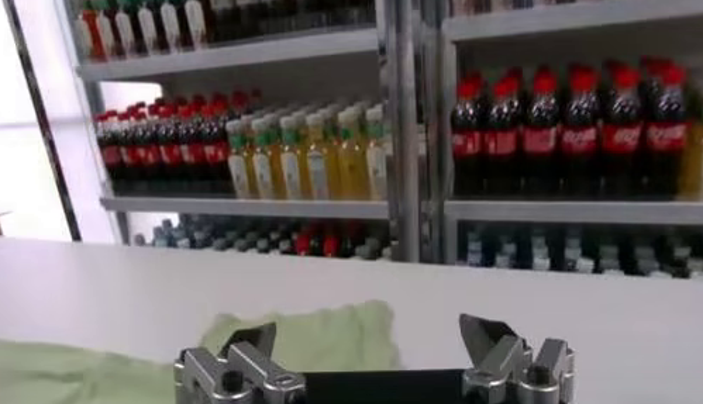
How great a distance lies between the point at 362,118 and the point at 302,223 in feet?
1.345

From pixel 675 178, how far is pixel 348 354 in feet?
2.539

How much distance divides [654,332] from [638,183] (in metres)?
0.589

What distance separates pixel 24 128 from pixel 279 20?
193.6 cm

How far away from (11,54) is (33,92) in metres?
1.344

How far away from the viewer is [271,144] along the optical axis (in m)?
1.130

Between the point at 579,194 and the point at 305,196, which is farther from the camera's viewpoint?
the point at 305,196

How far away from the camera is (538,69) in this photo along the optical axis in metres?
1.068

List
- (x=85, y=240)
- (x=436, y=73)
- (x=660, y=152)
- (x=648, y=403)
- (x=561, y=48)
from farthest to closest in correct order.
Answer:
1. (x=85, y=240)
2. (x=561, y=48)
3. (x=436, y=73)
4. (x=660, y=152)
5. (x=648, y=403)

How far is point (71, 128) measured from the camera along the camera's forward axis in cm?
219.6

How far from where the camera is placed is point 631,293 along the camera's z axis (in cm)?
42.9

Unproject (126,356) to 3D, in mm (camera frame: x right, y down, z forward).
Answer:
(-201, 138, 410)

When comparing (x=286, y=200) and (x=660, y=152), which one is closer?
(x=660, y=152)

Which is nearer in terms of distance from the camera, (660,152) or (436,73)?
(660,152)

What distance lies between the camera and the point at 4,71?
228.0 centimetres

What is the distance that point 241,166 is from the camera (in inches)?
45.31

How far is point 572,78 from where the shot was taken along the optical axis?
892 millimetres

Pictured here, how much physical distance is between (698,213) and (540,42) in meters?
0.518

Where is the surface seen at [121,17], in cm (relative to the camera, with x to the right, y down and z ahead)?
(-57.7, -46.3, 120.5)

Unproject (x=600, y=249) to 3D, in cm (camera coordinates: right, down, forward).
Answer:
(55.0, 10.6, 101.3)

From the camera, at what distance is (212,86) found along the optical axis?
147.2 centimetres

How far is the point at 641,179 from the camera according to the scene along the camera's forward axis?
2.827ft

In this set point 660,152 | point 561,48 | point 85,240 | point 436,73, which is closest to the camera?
point 660,152
